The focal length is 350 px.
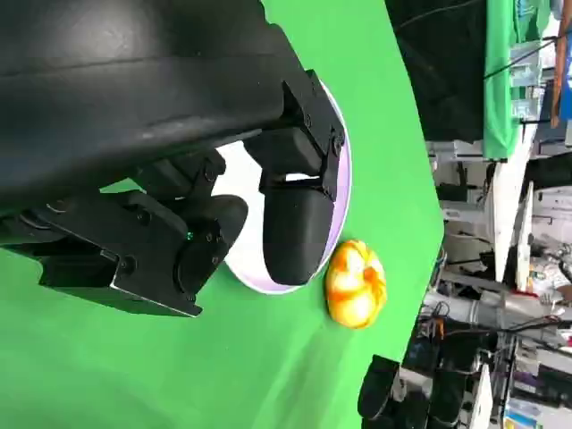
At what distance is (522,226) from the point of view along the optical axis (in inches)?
96.12

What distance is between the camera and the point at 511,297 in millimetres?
2802

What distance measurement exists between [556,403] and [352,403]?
11.747 feet

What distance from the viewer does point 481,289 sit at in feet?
9.96

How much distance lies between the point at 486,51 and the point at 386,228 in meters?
0.53

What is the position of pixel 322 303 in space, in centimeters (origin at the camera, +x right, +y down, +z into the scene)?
(3.8, 10.7, 42.8)

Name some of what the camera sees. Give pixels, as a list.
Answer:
- plate [341,192]

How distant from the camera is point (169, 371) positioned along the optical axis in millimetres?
265

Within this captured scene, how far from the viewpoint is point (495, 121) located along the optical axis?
0.89 metres

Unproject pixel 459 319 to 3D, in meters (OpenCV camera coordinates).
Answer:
(1.442, 0.889, 2.985)

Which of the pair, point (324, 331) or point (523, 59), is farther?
point (523, 59)

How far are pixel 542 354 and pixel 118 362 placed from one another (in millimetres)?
3886

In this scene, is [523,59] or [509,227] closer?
[523,59]

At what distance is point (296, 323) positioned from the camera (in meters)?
0.39

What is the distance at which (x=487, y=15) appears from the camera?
2.383 feet

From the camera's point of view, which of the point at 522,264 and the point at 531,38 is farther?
the point at 522,264

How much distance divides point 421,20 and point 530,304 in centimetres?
273.8

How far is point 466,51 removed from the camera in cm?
79.9
